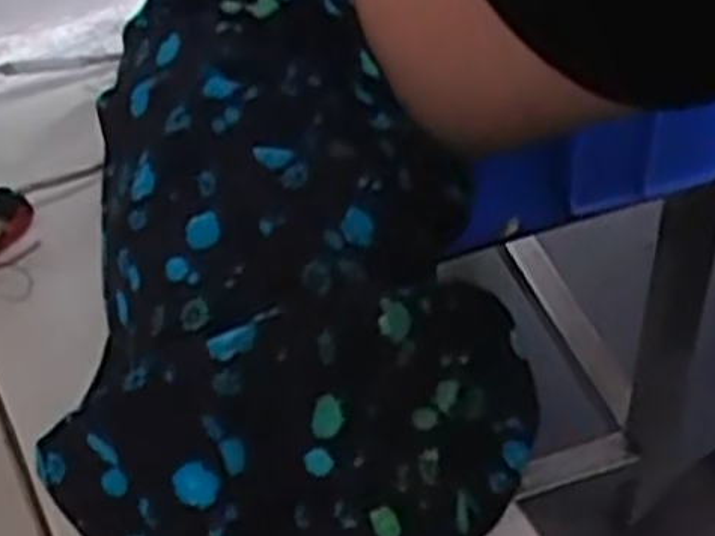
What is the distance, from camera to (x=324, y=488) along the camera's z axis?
24.4cm

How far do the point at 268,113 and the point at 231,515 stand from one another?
108mm

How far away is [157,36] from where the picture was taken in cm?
33.4

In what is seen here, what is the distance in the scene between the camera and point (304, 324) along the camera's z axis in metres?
0.255

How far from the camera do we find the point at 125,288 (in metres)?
0.306

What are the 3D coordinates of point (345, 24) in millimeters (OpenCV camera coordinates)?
(-3, -65, 320)

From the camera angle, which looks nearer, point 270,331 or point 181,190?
point 270,331

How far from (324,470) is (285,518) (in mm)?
13

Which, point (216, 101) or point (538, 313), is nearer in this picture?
point (216, 101)

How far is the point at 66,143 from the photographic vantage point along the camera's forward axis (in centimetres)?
42.5

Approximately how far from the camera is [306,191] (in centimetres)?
29.6

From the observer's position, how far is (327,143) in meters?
0.308

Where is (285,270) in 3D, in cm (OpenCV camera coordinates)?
(-1.7, 0.1, 28.2)

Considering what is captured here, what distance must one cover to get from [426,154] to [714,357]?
889 mm

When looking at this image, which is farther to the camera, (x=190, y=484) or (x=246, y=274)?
(x=246, y=274)

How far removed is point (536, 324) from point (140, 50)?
0.716 metres

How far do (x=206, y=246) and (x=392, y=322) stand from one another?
0.055 meters

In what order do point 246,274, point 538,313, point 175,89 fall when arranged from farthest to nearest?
point 538,313
point 175,89
point 246,274

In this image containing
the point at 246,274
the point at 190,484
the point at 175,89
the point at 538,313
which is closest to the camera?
the point at 190,484

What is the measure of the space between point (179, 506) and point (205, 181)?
87mm

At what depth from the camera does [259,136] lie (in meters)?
0.299

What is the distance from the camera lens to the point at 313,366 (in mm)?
251

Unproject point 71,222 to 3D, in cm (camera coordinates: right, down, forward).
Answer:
(-9.5, -1.5, 39.3)
